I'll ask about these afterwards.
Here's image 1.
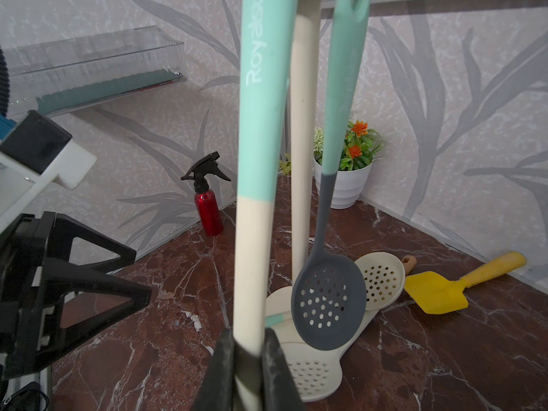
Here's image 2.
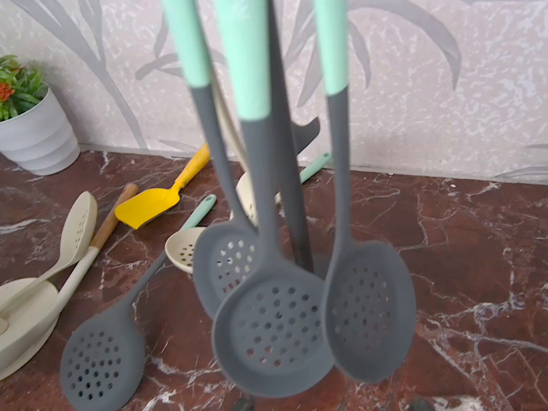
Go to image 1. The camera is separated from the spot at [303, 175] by 8 inches.
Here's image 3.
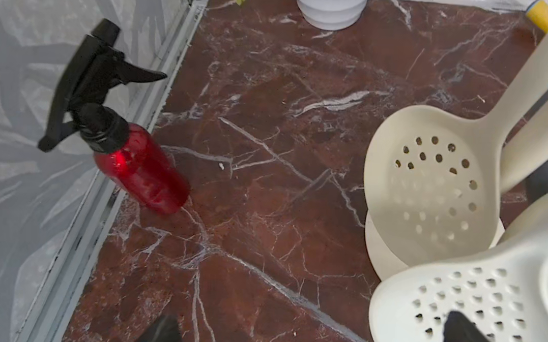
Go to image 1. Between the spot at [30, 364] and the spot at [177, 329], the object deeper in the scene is the spot at [177, 329].
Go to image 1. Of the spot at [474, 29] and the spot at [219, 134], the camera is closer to the spot at [474, 29].
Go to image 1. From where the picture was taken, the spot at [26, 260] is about 6 inches away.
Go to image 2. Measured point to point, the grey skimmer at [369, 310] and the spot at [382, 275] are 1 inch apart.
